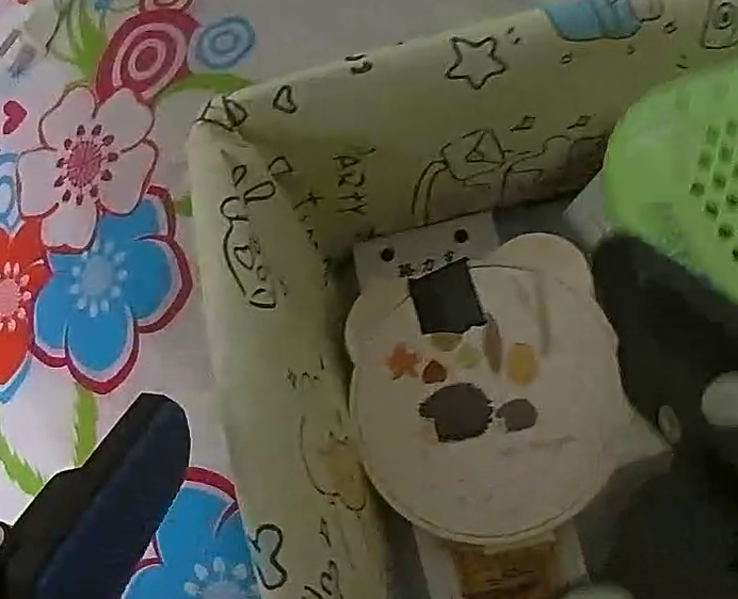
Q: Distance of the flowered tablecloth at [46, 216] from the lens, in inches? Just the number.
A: 9.8
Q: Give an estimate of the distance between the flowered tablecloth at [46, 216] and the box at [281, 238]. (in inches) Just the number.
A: 5.9
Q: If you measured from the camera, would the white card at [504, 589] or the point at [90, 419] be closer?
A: white card at [504, 589]
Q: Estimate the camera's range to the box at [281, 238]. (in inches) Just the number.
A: 6.1
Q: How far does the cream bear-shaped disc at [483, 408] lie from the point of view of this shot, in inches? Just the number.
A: 6.6
